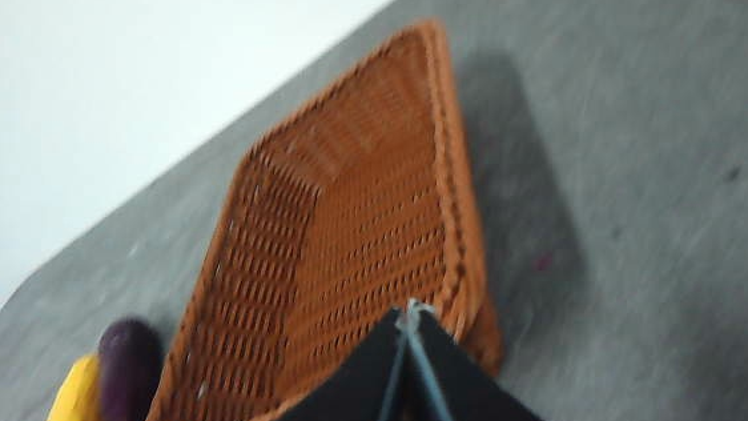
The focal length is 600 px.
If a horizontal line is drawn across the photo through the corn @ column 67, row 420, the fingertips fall above it.
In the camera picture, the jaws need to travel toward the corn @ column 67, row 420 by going down.
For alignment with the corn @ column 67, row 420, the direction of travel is left.
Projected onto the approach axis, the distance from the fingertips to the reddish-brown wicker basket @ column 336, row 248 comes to 25.2 centimeters.
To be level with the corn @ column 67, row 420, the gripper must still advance 24.7 centimeters.
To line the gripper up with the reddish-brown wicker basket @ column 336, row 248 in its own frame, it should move 5.1 centimeters left and 9.7 centimeters down.
